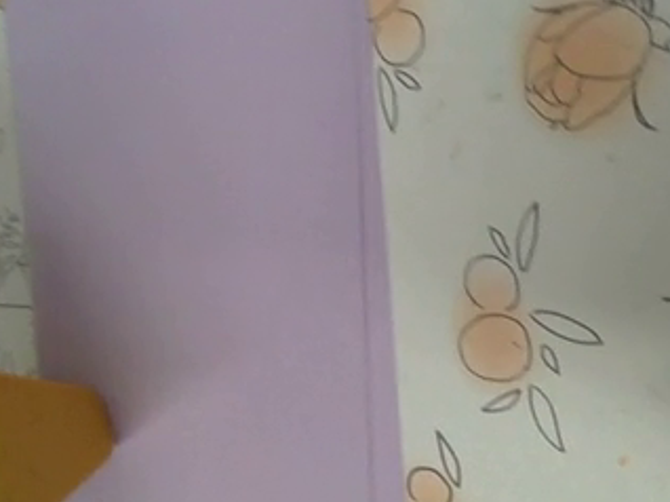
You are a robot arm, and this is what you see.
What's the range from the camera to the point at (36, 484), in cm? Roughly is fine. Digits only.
16
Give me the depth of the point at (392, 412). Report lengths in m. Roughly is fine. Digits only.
0.14
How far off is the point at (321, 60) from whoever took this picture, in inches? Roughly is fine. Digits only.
6
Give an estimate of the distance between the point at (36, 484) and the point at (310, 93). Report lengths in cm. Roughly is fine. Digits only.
9
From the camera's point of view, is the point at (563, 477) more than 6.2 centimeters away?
Yes.
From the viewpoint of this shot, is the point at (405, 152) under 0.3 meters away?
Yes.
